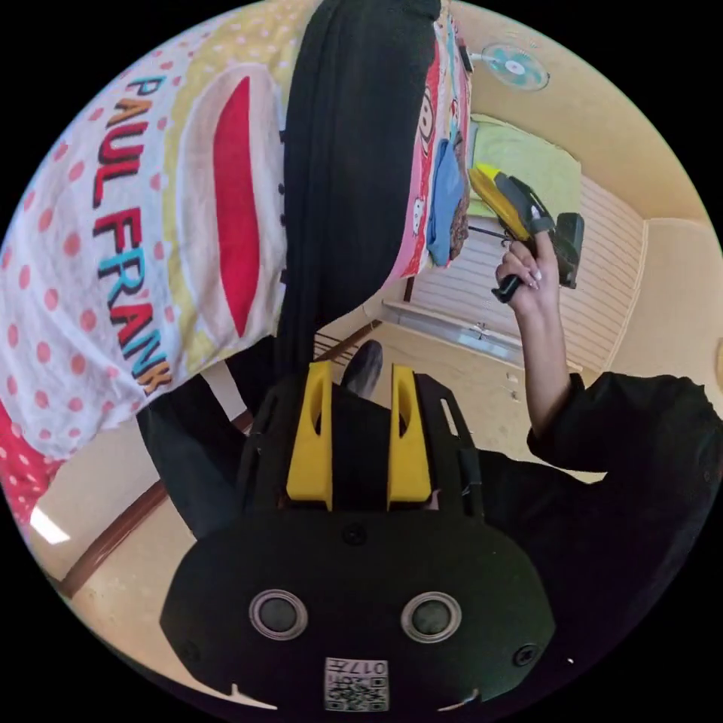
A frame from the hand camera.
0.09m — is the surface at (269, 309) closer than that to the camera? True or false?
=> False.
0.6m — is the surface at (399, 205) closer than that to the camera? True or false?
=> True.
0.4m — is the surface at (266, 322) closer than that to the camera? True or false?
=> True.
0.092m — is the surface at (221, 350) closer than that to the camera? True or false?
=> False.
